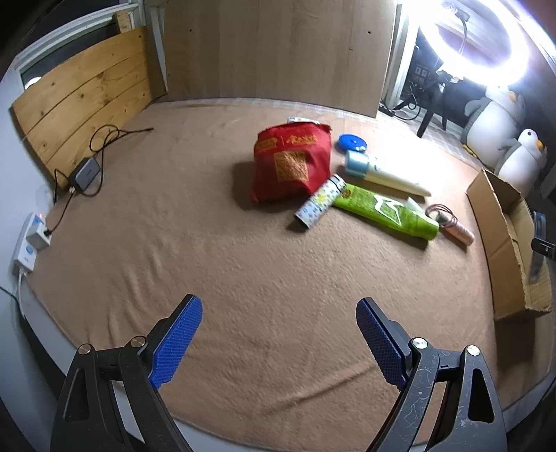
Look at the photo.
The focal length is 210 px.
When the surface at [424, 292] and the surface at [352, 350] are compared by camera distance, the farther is the surface at [424, 292].
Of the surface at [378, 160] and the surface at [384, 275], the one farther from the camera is the surface at [378, 160].
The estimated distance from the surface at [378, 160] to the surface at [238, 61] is 39.6cm.
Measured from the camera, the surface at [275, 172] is 23.5cm away.
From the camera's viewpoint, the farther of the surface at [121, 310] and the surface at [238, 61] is the surface at [238, 61].
